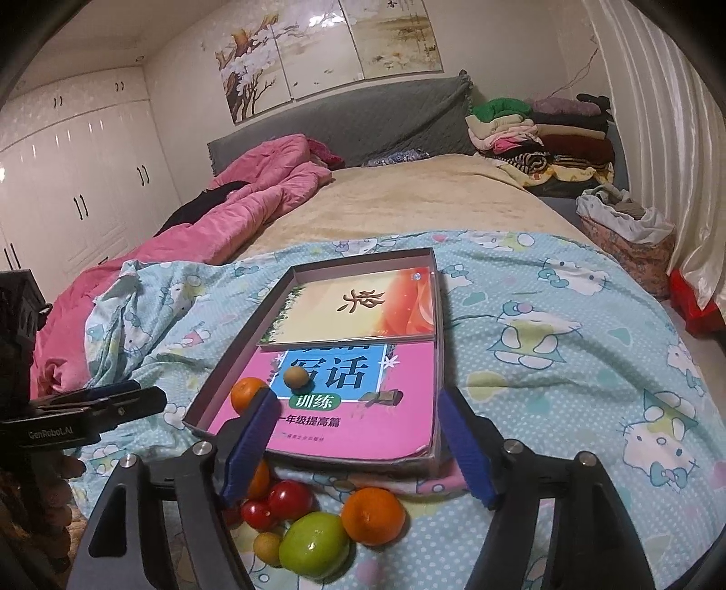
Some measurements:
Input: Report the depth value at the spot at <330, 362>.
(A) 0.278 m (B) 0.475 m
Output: A
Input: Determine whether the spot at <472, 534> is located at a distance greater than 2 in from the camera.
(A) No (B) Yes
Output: B
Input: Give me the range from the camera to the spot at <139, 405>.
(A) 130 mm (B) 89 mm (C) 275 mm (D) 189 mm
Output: A
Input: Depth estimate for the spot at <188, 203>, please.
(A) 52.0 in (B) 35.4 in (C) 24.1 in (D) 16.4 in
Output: A
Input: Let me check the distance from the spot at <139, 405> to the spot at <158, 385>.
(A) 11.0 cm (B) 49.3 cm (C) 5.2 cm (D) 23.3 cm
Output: D
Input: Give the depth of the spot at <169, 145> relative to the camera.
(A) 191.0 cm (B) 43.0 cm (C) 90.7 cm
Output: A
